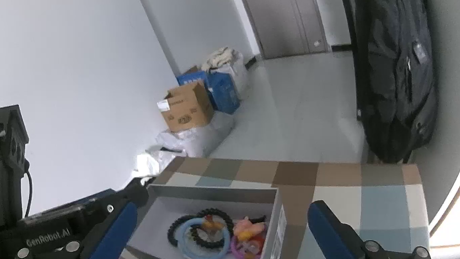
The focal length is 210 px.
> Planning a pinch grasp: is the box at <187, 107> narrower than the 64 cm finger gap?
yes
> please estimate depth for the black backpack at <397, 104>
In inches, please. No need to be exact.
About 11 in from the camera.
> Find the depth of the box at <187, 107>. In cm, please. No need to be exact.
I'd say 116 cm.
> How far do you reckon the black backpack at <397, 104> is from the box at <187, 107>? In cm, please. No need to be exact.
It comes to 103 cm.
